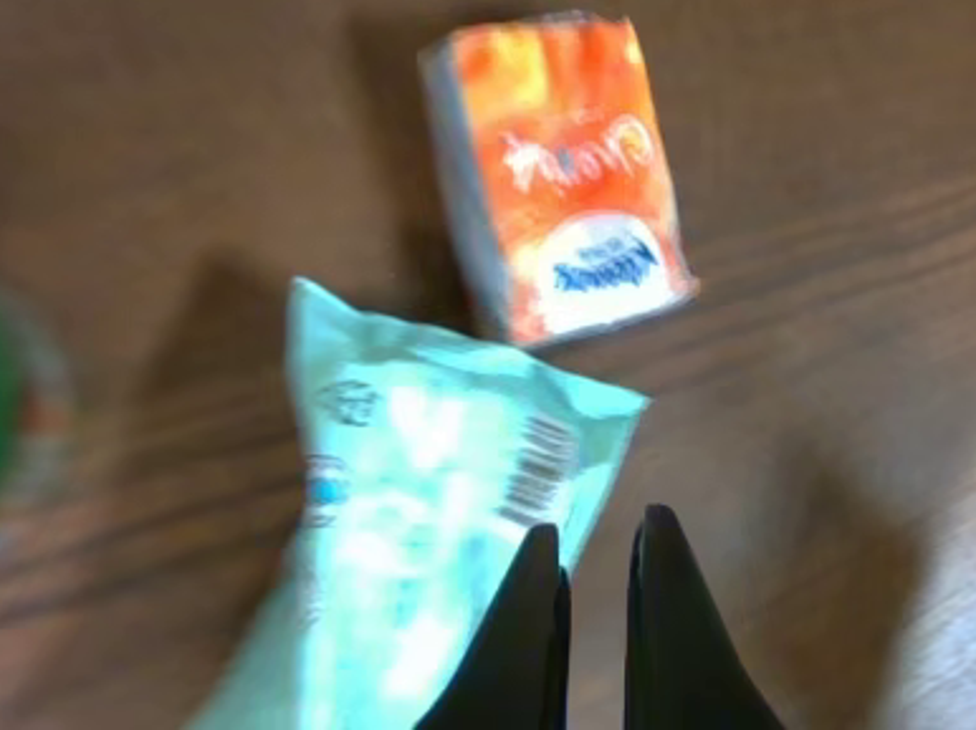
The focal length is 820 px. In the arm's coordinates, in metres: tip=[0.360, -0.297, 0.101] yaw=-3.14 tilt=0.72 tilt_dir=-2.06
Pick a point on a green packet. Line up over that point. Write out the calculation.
Green packet: at (463, 440)
Where the gripper would land: (573, 566)
Error right in the image ≈ 0.007 m, ignoring height (the point only appears left of the landing spot because of the viewpoint)
Error up in the image ≈ 0.012 m
Image right, in the arm's axes = (cos(yaw), sin(yaw)) = (cos(-3.14), sin(-3.14)) = (-1.000, -0.002)
Image up, in the arm's axes = (-sin(yaw), cos(yaw)) = (0.002, -1.000)
Move = error right * image right + error up * image up = 0.007 * (-1.000, -0.002) + 0.012 * (0.002, -1.000) = (-0.007, -0.012) m
Goal = tip + move = (0.360, -0.297) + (-0.007, -0.012) = (0.353, -0.309) m
Length of the move = sqrt((-0.007)^2 + (-0.012)^2) = 0.014 m
Lined up before moving (within 0.02 m)? 0.014 < 0.02, so yes
